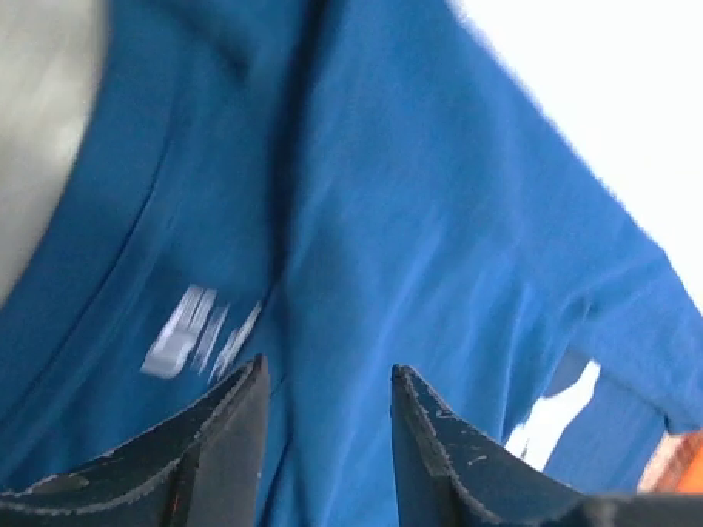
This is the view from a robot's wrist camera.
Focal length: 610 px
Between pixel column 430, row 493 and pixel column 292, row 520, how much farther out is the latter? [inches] 5.7
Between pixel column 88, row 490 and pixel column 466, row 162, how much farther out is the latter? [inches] 5.4
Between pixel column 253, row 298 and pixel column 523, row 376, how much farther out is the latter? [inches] 4.4
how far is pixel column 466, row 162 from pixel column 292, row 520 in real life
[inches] 5.6
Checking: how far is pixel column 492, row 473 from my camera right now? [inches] 3.1
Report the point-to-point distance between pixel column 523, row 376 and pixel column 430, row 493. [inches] 9.3
